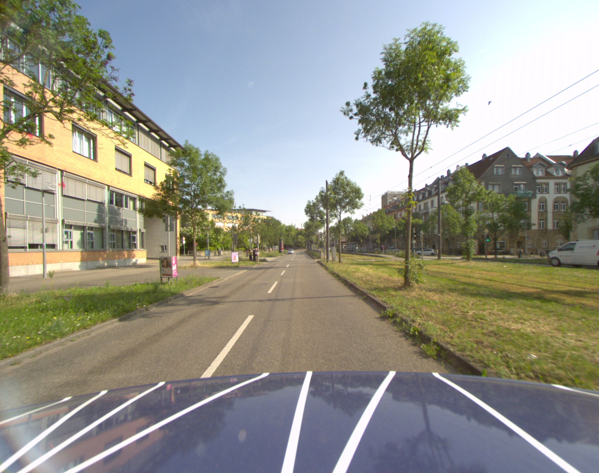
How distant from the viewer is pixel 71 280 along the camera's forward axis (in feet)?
43.0

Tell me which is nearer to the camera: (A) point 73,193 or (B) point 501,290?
(B) point 501,290

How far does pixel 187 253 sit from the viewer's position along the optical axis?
49.2 metres

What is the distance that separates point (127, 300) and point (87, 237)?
14.5 meters

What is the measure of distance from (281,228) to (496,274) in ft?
188

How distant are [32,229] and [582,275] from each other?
95.1 feet

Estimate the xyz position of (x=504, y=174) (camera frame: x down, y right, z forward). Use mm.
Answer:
(-11870, 39625, 46213)

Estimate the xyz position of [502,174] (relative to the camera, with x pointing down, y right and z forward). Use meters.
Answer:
(-11.81, 39.21, 46.30)

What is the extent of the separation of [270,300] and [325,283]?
385cm

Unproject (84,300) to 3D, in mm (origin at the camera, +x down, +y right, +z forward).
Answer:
(2056, -6803, 8019)

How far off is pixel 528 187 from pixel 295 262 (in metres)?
50.3

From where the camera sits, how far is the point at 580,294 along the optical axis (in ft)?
23.7

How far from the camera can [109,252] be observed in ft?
65.9

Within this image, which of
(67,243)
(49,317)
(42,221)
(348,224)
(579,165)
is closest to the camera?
(49,317)

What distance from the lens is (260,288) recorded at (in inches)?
418

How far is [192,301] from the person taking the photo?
8484mm

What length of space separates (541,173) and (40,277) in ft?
234

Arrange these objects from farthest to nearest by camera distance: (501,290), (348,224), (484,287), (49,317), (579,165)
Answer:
(348,224)
(579,165)
(484,287)
(501,290)
(49,317)

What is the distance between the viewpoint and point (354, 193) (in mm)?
20690

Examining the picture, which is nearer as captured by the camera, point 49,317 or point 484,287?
point 49,317

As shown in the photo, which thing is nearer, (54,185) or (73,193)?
(54,185)

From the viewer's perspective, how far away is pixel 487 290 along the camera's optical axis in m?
8.50

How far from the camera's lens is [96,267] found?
18786 millimetres
